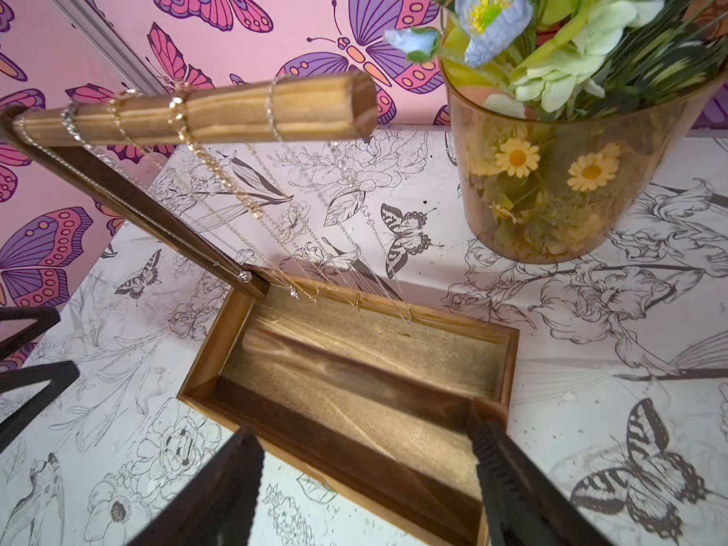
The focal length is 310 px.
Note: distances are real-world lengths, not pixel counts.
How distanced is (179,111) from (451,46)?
148mm

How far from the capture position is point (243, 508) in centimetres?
8.0

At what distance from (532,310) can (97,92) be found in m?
0.77

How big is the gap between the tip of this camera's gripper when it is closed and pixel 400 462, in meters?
0.19

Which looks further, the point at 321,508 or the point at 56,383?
the point at 321,508

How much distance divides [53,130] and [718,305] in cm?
45.8

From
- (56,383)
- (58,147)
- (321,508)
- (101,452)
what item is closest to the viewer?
(58,147)

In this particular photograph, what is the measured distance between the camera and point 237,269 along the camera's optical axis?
0.33 m

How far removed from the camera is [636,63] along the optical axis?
0.600ft

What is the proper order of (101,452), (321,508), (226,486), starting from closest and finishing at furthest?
(226,486), (321,508), (101,452)

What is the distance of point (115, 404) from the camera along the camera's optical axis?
38.9 cm

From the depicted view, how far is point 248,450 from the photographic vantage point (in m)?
0.08

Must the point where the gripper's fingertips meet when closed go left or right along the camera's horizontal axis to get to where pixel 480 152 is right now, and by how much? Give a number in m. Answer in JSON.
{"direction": "right", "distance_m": 0.081}

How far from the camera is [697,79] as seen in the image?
16.0 centimetres

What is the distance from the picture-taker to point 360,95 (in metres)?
0.09

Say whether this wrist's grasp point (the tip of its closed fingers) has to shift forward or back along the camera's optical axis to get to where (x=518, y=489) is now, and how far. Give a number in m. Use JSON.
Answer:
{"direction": "back", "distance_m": 0.028}

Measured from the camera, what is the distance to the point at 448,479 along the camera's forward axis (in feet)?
0.80

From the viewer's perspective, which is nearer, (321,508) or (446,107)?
(321,508)

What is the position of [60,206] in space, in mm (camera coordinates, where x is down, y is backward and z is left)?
(-110, -542, 536)

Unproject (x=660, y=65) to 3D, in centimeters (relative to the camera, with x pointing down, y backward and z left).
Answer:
(-11.5, -17.8, -17.6)

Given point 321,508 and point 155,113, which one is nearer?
point 155,113

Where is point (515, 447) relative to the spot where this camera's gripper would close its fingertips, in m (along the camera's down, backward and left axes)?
(-0.007, 0.017, -0.037)

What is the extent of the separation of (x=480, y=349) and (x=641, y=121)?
18.7cm

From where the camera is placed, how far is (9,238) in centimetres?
49.5

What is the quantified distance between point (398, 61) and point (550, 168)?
0.914ft

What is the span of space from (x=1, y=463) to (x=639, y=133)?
73.5cm

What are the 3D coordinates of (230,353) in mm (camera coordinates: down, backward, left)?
(86, -355, 154)
